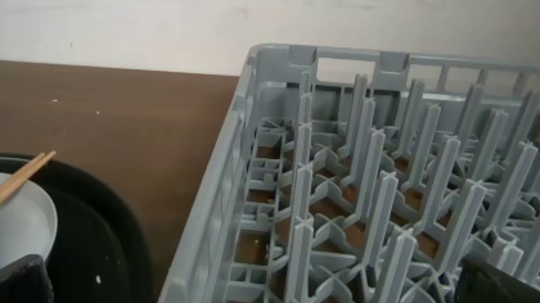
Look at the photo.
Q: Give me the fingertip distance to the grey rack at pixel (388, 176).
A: 18.6 centimeters
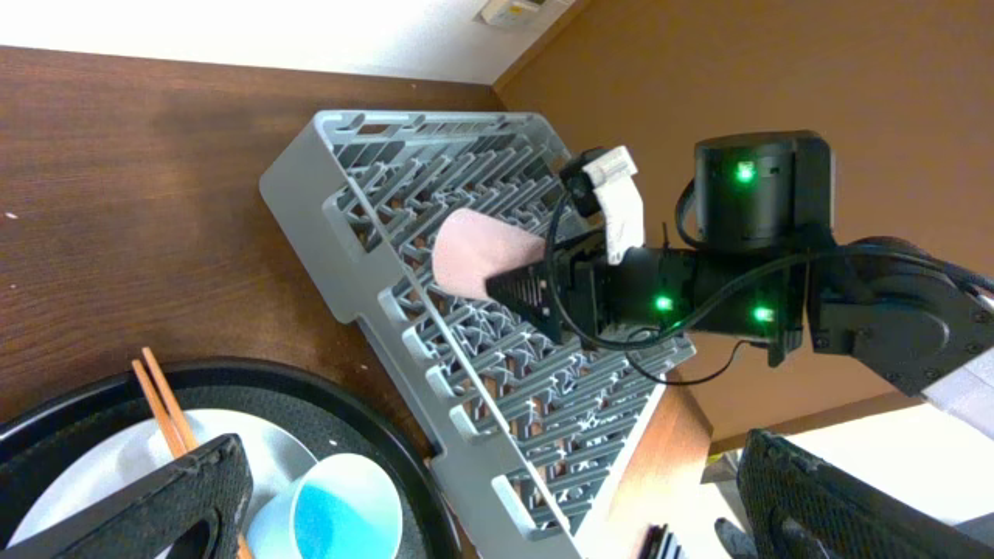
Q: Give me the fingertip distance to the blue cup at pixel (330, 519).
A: 31.6 centimeters
